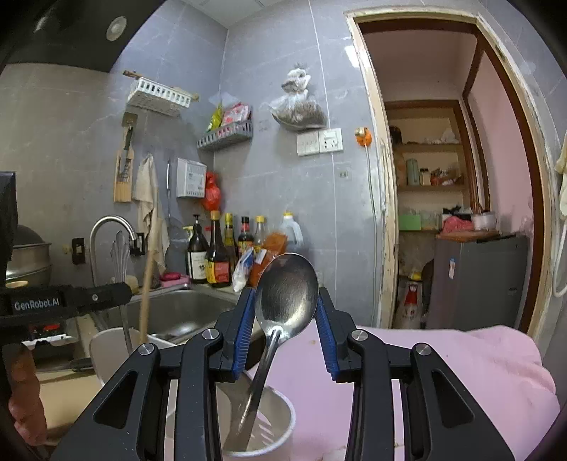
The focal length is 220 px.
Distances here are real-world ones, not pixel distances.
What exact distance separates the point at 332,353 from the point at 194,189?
86.7cm

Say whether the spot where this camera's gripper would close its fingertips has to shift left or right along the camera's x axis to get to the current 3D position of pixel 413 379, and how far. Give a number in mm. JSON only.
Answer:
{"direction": "right", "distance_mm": 47}

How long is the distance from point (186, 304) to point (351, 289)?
0.57 meters

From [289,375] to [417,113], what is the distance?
2.25m

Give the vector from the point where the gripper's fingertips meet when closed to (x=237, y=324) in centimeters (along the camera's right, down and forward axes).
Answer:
(-2.0, 0.2, -4.1)

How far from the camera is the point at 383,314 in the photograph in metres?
0.66

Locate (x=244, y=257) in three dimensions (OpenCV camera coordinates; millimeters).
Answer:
(-123, 71, 721)

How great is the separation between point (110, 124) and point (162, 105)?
0.22 meters

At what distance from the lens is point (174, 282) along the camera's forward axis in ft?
2.39

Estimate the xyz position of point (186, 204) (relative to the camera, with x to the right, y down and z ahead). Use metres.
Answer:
(-0.404, -0.136, 0.862)

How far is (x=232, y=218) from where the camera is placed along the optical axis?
94.2cm

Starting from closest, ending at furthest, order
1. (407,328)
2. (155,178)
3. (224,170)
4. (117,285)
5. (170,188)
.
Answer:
(117,285) → (155,178) → (170,188) → (224,170) → (407,328)

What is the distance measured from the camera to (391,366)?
6.3 centimetres

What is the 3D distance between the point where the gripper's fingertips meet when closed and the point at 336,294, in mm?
650

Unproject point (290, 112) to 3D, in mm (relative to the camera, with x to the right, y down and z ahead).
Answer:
(31, -429, 670)

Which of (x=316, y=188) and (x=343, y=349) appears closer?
(x=343, y=349)

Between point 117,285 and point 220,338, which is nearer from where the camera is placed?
point 220,338

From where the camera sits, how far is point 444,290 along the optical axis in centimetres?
93.8

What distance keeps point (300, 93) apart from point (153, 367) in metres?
0.84

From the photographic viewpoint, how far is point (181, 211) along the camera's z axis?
84.1 centimetres

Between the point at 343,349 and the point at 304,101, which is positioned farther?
the point at 304,101

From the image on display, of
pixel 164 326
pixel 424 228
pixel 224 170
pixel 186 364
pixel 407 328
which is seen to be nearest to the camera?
pixel 186 364

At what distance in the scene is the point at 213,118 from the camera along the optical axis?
2.770ft

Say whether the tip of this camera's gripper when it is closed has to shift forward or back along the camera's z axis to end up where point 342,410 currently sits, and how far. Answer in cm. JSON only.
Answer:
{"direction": "forward", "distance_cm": 5.9}

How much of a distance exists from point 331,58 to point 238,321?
98.1 centimetres

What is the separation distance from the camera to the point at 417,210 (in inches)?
65.38

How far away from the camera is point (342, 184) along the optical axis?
2.282ft
